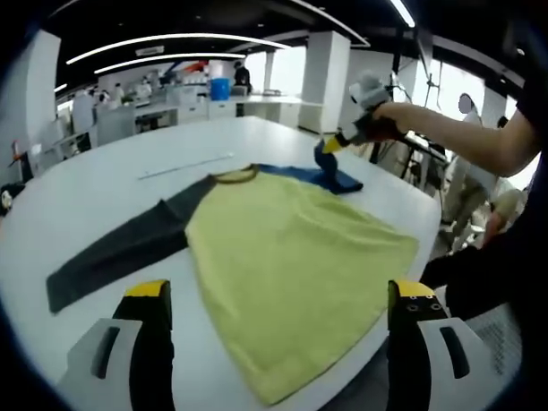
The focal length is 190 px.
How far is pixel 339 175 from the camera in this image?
1.673ft

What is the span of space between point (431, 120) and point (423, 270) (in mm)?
264

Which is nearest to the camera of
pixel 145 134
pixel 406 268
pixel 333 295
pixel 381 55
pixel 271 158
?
pixel 333 295

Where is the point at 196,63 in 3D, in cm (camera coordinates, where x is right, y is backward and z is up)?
(-257.4, -454.9, 463.7)

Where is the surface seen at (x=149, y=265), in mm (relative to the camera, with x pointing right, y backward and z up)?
(-181, -224, -88)

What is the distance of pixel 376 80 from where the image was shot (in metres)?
0.260

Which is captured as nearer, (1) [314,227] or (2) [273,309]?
(2) [273,309]

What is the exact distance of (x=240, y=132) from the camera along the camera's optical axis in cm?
80.7

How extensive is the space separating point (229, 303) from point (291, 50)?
241.50 inches

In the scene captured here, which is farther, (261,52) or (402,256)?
(261,52)

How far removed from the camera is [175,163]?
49.7 cm

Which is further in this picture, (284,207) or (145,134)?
(145,134)

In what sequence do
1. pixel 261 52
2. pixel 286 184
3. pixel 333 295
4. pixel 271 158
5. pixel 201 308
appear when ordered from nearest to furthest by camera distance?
pixel 201 308 → pixel 333 295 → pixel 286 184 → pixel 271 158 → pixel 261 52

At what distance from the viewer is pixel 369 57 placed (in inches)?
129.41

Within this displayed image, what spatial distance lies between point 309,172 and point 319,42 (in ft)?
15.457

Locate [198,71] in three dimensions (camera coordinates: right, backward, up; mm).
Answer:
(-2482, -4669, 4325)

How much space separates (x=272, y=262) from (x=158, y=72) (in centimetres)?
678.1

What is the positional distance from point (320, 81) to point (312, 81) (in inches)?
9.96

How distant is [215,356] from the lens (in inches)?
5.74

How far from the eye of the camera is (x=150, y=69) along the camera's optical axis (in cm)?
387.1

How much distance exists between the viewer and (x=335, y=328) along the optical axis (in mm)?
181

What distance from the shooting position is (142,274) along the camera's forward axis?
8.28 inches

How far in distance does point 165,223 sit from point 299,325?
0.265 m
